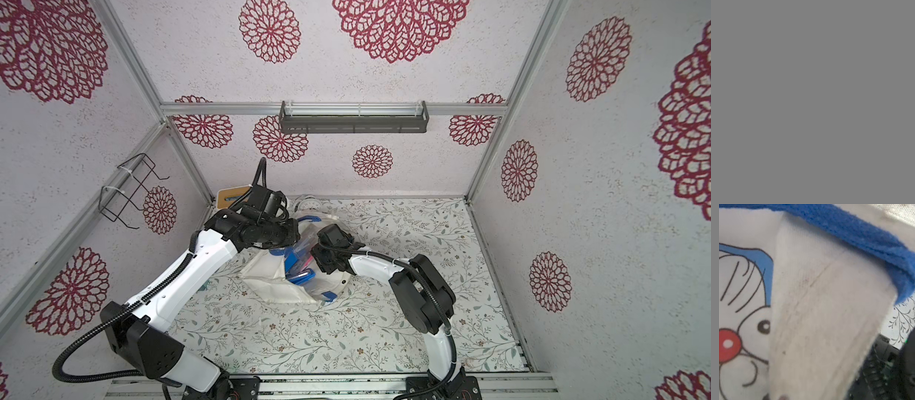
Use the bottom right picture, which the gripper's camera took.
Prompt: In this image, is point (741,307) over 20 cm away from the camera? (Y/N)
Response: N.

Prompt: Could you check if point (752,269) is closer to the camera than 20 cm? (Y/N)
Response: Y.

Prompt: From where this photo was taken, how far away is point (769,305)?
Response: Approx. 12.8 cm.

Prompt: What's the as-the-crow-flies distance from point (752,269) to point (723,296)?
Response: Approx. 2.3 cm.

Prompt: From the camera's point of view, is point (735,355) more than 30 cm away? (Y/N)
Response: N.

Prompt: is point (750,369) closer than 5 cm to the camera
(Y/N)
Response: N.

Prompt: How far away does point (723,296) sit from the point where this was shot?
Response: Approx. 13.1 cm.

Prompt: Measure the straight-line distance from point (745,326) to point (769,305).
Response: Approx. 1.7 cm.

